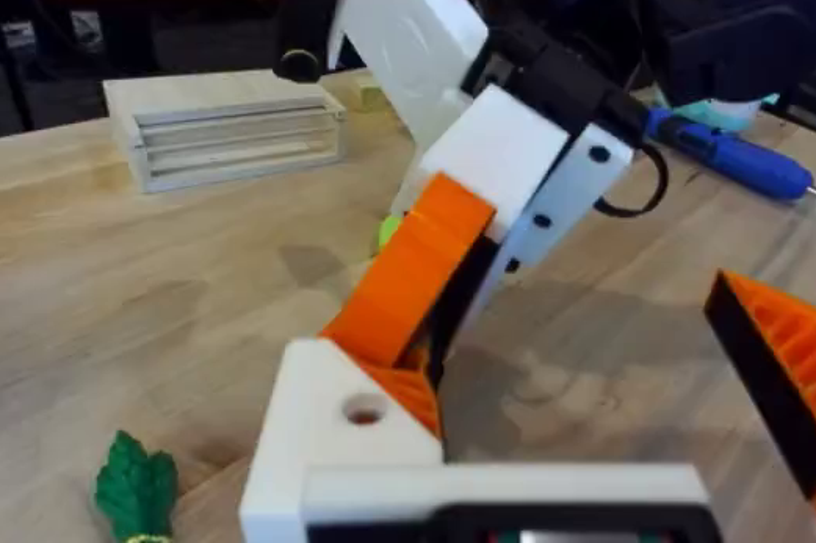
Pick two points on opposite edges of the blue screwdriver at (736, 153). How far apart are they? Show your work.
True size ≈ 4.1 cm
Endpoints: (727, 176), (742, 141)
Apparent size = √((742 - 727)² + (176 - 141)²) = 38 px
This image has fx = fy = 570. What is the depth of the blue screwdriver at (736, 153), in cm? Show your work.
Distance = focal length × true size / apparent size = 570 × 4.1 / 38 = 61.5 cm
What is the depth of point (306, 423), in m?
0.112
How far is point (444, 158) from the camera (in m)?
0.162
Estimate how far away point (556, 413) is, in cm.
35.8
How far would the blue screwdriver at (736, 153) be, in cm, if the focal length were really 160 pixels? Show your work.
Distance = focal length × true size / apparent size = 160 × 4.1 / 38 = 17.3 cm
